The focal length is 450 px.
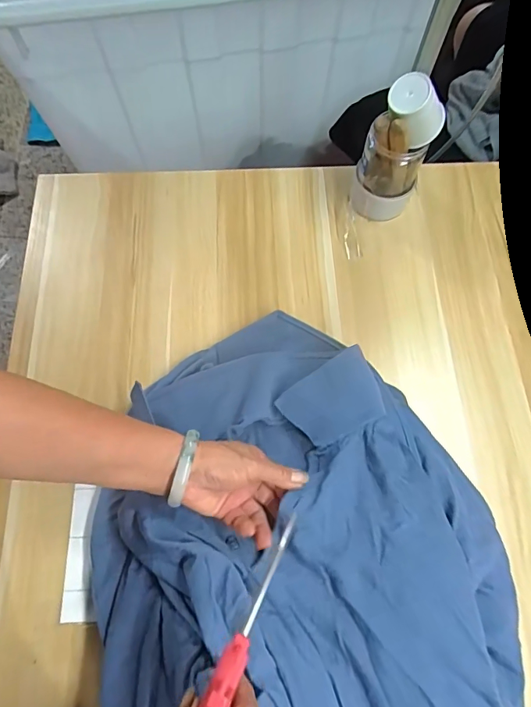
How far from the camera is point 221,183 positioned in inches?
25.00

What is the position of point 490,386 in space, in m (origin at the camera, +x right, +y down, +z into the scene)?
(0.266, 0.039, 0.529)

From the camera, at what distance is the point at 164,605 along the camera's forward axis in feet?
1.368

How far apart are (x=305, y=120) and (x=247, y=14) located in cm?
32.4

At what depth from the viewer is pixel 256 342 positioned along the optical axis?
20.86 inches

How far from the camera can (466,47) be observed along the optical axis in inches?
40.46

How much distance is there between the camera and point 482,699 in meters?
0.344

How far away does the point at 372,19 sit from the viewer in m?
0.864

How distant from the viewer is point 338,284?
1.948 feet

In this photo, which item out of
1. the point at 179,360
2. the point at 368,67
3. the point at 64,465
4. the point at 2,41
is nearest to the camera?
the point at 64,465

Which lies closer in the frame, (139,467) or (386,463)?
(139,467)

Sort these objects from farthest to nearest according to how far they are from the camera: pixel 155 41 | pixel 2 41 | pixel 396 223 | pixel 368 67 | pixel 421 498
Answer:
pixel 368 67
pixel 155 41
pixel 2 41
pixel 396 223
pixel 421 498

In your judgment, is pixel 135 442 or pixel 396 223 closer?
pixel 135 442

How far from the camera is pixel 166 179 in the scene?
0.629 meters

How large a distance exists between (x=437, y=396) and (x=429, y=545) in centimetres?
19.3

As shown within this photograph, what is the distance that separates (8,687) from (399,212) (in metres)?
0.705

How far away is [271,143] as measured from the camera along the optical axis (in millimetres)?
1103

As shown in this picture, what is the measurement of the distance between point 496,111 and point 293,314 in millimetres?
617

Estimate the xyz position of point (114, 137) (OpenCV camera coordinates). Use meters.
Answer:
(-0.327, -0.467, 0.963)

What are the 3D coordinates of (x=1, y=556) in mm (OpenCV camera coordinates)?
(-268, 207, 454)

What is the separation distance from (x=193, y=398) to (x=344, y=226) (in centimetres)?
30.8

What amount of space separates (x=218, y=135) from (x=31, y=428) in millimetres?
917
